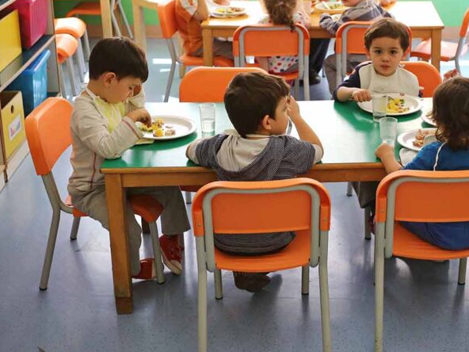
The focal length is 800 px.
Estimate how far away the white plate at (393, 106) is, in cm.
320.9
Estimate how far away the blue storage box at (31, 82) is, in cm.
469.1
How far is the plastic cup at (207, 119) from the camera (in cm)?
291.6
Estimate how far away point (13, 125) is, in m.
4.371
